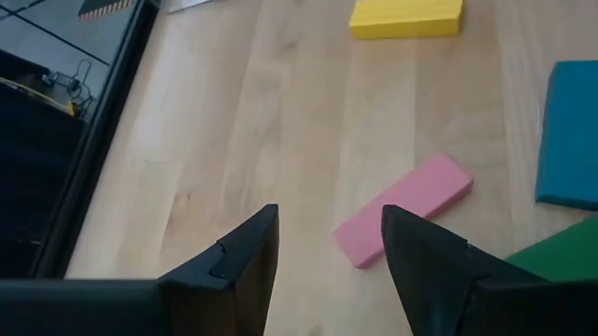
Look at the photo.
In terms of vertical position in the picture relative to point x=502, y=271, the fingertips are further up.
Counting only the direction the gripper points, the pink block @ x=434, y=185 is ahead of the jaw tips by 0.05 metres.
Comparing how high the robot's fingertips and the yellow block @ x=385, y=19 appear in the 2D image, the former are lower.
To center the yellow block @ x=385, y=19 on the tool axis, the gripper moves 0.05 metres right and 0.08 metres up.
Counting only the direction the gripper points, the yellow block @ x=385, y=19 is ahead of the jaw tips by 0.13 metres.
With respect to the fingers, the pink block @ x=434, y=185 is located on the right.
